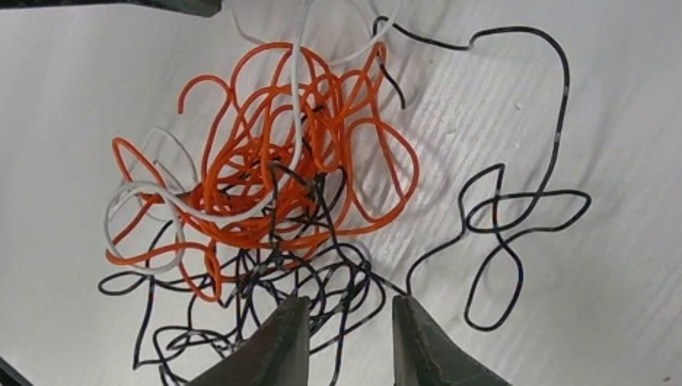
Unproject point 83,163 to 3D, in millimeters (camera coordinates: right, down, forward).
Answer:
(-118, -13, 292)

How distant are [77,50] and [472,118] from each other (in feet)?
0.600

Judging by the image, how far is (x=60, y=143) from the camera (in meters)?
0.298

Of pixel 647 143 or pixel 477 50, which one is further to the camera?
pixel 477 50

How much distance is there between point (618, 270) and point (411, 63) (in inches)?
3.92

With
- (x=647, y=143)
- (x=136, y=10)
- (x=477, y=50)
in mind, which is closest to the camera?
(x=647, y=143)

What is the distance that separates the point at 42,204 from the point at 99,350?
0.246ft

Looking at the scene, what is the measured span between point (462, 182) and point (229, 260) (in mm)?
95

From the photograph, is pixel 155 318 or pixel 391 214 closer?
pixel 391 214

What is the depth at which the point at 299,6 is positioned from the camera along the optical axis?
0.244 m

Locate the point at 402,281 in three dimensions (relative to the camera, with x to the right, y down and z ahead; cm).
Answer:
(2.3, 3.3, 23.1)

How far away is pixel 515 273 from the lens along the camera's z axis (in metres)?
0.214

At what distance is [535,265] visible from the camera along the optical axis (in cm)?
21.1

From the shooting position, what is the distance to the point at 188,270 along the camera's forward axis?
270 mm

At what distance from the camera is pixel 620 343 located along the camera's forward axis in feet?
0.661

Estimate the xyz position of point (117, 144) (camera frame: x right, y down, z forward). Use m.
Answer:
(-0.098, -0.021, 0.280)

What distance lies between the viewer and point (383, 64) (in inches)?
8.89

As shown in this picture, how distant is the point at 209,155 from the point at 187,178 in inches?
0.64

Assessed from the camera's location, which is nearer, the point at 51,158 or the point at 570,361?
the point at 570,361

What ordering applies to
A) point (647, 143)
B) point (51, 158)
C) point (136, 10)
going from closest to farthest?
point (647, 143)
point (136, 10)
point (51, 158)

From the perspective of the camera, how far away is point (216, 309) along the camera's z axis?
26.7cm

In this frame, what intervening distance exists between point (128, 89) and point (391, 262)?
0.459 ft

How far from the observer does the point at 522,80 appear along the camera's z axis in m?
0.212
